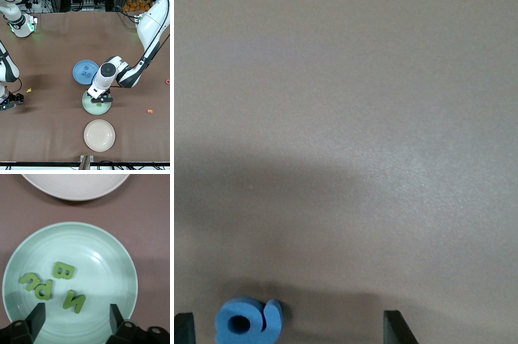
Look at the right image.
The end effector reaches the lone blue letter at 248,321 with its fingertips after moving 2.2 cm left, 0.3 cm down and 0.2 cm forward.
